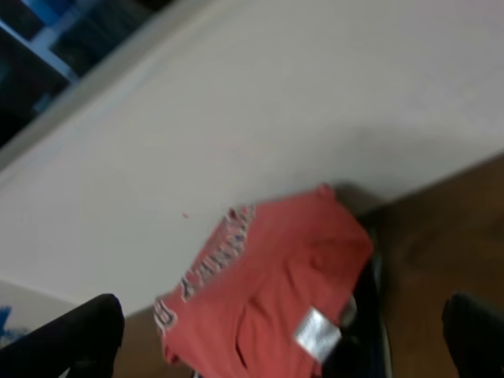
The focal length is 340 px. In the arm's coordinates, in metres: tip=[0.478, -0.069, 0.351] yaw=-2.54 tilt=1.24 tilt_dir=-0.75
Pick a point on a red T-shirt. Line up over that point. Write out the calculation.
Red T-shirt: pixel (279, 261)
Spot straight below the gripper: below the image
Error right in the image ≈ -0.115 m
Error up in the image ≈ 0.137 m
Image right, in the arm's axes = (cos(yaw), sin(yaw)) = (cos(-2.54), sin(-2.54)) = (-0.824, -0.566)
Image up, in the arm's axes = (-sin(yaw), cos(yaw)) = (0.566, -0.824)
Move = error right × image right + error up × image up = -0.115 × (-0.824, -0.566) + 0.137 × (0.566, -0.824) = (0.172, -0.048) m
Target = tip + move = (0.478, -0.069) + (0.172, -0.048) = (0.650, -0.117) m
Length of the move = √(0.172² + (-0.048)²) = 0.179 m
Lined up to begin with (within 0.02 m)? 0.179 ≥ 0.02, so no
